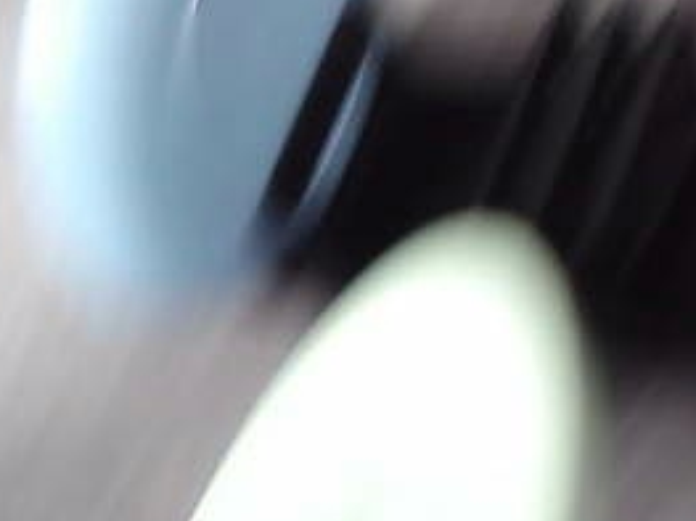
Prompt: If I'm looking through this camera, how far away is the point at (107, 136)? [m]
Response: 0.391 meters

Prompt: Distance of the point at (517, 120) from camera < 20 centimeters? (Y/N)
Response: N

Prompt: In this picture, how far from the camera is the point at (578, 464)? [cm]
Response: 23.9 centimeters

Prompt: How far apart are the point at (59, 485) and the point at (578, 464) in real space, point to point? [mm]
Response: 385 millimeters

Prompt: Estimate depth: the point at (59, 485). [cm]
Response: 57.2 centimeters

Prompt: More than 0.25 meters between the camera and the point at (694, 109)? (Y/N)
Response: Y

